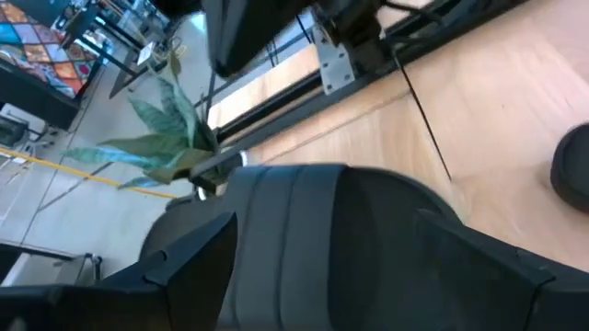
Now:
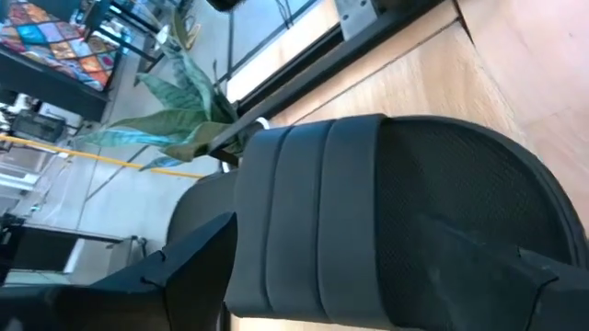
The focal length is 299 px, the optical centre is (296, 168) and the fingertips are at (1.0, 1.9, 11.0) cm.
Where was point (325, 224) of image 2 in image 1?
[290, 256]
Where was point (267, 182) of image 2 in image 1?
[244, 215]
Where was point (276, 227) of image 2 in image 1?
[249, 255]
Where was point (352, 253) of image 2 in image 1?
[310, 277]
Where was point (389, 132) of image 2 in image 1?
[349, 180]
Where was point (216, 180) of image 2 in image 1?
[195, 206]
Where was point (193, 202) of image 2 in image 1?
[172, 223]
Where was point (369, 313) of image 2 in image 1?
[319, 327]
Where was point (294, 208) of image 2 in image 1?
[266, 240]
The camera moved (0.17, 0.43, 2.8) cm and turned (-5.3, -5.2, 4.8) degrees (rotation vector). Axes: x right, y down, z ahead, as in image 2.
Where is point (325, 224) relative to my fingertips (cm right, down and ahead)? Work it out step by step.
In image 1: (290, 256)
Lens distortion: small
Without the rotation = (290, 256) rotated by (5.3, 5.2, -4.8) degrees = (323, 226)
Parallax in x = 323 - 325 = -2 px, too small to triangulate
Depth by eye ≈ 12.5 cm
Right of the camera = (x - centre x) · depth / focal length = (325 - 296) · 12.5 / 299 = 1.2 cm
Down from the camera = (y - centre y) · depth / focal length = (224 - 168) · 12.5 / 299 = 2.3 cm
Offset = (right, down, depth) - fingertips = (1.2, 2.3, 12.5) - (1.0, 1.9, 11.0) = (0.2, 0.4, 1.5) cm
Would the fingertips close on that exact spot? maybe
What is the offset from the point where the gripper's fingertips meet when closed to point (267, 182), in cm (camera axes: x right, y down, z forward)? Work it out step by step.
In image 1: (244, 215)
Lens distortion: small
Without the rotation = (244, 215) rotated by (5.3, 5.2, -4.8) degrees = (275, 190)
Parallax in x = 275 - 267 = 8 px, too small to triangulate
Depth by eye ≈ 14.8 cm
Right of the camera = (x - centre x) · depth / focal length = (267 - 296) · 14.8 / 299 = -1.4 cm
Down from the camera = (y - centre y) · depth / focal length = (182 - 168) · 14.8 / 299 = 0.7 cm
Offset = (right, down, depth) - fingertips = (-1.4, 0.7, 14.8) - (1.0, 1.9, 11.0) = (-2.4, -1.2, 3.8) cm
Would the fingertips close on that exact spot? no
